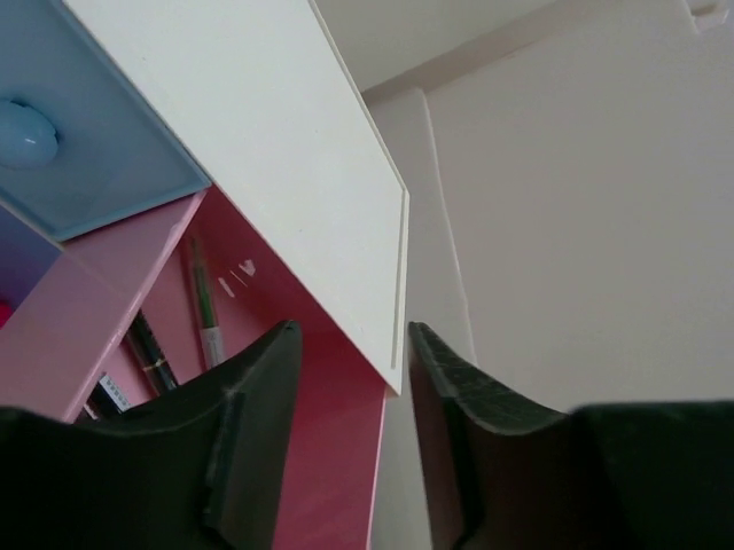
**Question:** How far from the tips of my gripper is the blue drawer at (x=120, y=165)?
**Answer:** Around 89 millimetres.

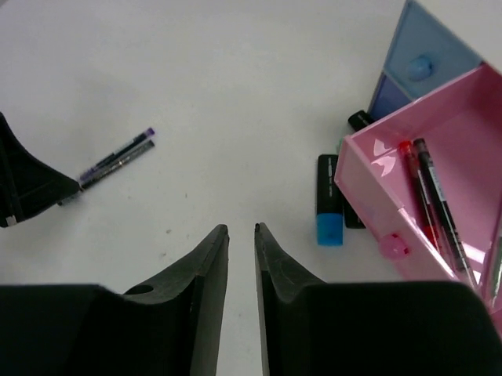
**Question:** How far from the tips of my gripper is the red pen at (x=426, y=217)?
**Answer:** Around 168 millimetres.

